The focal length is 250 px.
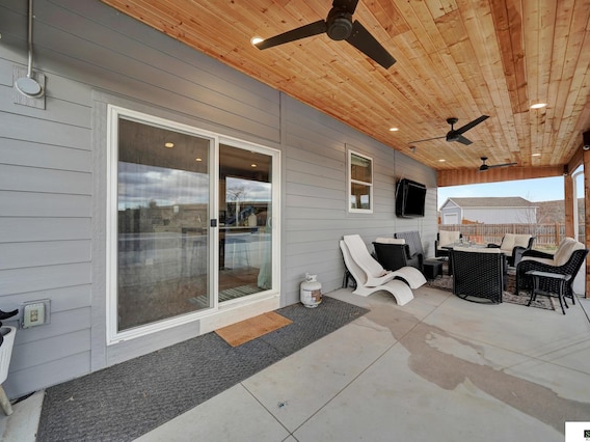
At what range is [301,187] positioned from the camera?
3.90 metres

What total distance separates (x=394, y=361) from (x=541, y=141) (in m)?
6.14

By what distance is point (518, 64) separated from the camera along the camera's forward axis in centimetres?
263

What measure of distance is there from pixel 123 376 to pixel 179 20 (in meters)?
3.18

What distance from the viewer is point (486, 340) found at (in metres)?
2.54

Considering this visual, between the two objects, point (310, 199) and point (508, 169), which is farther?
point (508, 169)

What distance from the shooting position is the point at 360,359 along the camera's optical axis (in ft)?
7.48

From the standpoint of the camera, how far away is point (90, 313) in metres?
2.18

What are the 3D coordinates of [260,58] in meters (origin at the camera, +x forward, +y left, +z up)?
(2.86, 0.39, 1.86)

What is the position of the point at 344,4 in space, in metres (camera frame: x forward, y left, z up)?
(1.53, -0.32, 1.36)

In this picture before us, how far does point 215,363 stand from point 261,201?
202 centimetres

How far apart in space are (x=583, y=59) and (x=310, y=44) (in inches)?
116

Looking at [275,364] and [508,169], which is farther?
[508,169]

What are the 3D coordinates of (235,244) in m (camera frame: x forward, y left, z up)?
(3.32, 0.77, -0.31)

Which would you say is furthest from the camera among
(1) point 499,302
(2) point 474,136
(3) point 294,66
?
(2) point 474,136

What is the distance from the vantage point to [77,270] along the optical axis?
6.99 feet

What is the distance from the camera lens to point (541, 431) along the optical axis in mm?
1412

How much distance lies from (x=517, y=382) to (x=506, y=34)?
3.07 meters

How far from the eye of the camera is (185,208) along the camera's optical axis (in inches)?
108

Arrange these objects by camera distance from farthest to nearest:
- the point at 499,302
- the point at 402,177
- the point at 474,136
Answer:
1. the point at 402,177
2. the point at 474,136
3. the point at 499,302

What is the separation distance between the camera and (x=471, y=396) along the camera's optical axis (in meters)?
1.73

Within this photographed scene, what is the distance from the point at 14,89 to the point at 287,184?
2.65m

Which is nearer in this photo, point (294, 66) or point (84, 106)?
point (84, 106)
